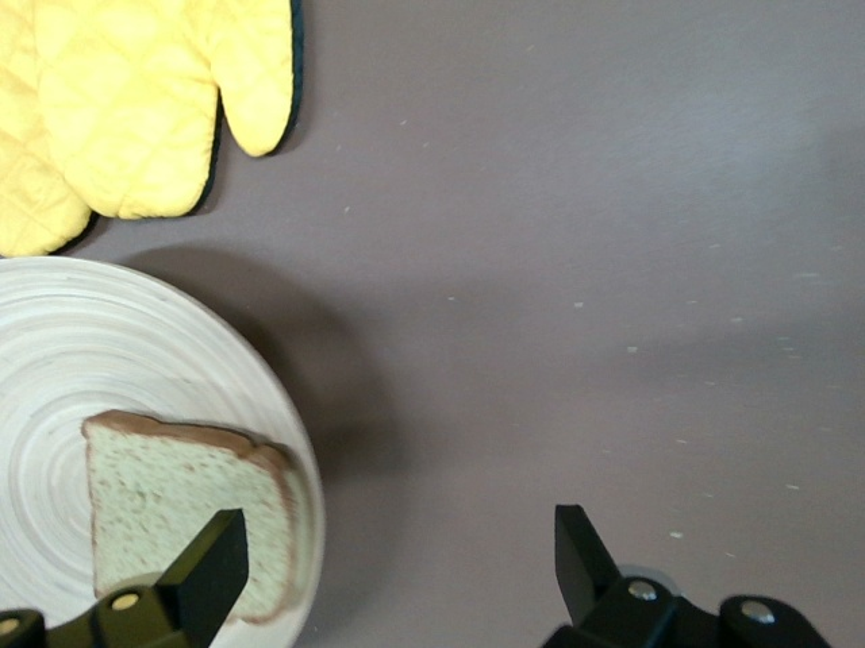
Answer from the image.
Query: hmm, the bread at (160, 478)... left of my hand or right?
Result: Left
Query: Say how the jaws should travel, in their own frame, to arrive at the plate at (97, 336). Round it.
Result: 0.19 meters left; 0.04 meters up; 0.15 meters forward
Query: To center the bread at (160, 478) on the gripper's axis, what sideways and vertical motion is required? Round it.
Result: 0.14 meters left; 0.04 meters down
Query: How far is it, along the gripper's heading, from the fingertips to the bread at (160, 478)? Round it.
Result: About 0.11 meters
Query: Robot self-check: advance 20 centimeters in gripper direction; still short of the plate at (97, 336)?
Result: No
